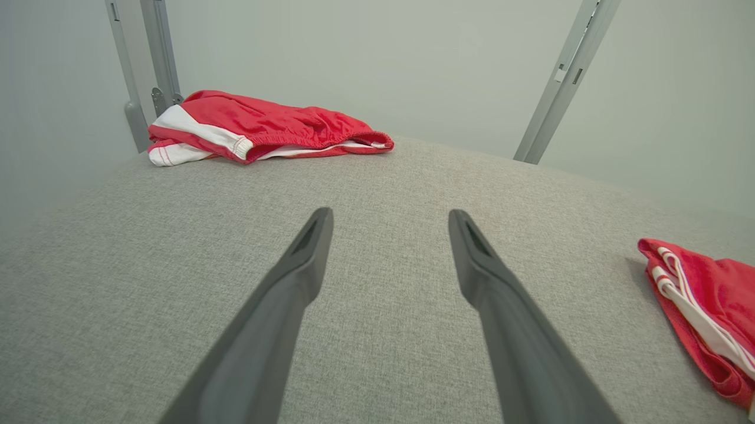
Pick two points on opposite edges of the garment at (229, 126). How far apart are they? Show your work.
Physical size ≈ 26.9 cm
Opposite edges: (148, 129), (364, 122)
Size in pixels = √((364 - 148)² + (129 - 122)²) = 216 px
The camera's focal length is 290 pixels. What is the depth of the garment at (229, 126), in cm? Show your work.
Depth = focal length · physical size / size in pixels = 290 · 26.9 / 216 = 36.1 cm
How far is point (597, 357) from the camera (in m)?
0.196
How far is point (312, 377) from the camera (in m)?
0.168
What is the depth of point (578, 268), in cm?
26.2
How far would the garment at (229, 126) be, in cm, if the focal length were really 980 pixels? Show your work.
Depth = focal length · physical size / size in pixels = 980 · 26.9 / 216 = 122.0 cm
